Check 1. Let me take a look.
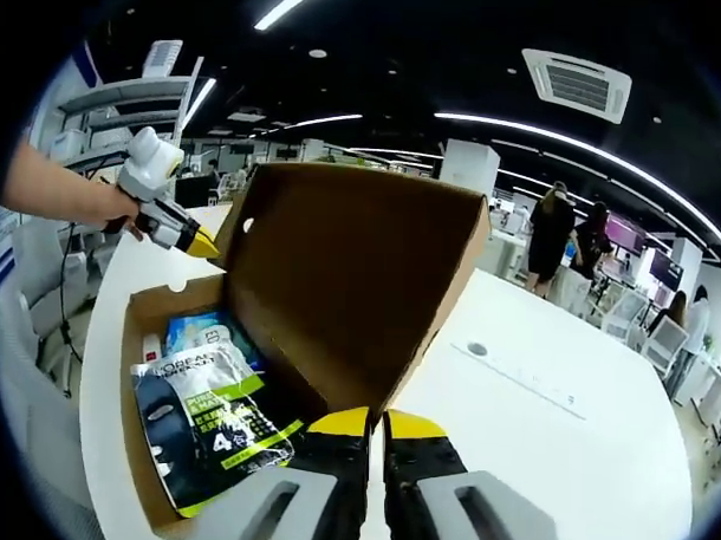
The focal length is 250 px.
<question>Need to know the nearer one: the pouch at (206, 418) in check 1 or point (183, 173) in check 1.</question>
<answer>The pouch at (206, 418) in check 1</answer>
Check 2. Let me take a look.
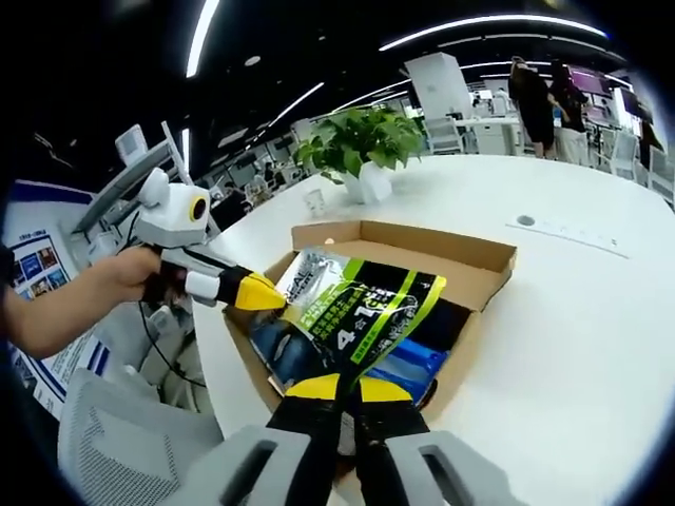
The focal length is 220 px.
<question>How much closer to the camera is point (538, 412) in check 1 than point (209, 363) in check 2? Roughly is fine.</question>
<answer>0.09 meters</answer>
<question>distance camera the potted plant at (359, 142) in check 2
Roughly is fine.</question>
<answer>0.52 meters</answer>
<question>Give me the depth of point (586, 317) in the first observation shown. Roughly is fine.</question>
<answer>1.72 meters</answer>
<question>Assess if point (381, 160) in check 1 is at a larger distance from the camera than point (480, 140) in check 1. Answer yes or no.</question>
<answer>Yes</answer>
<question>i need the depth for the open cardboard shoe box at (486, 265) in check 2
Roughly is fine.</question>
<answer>0.26 meters</answer>
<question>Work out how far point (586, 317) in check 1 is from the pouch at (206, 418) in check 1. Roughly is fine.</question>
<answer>2.89 meters</answer>
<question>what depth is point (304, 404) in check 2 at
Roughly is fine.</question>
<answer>0.07 meters</answer>
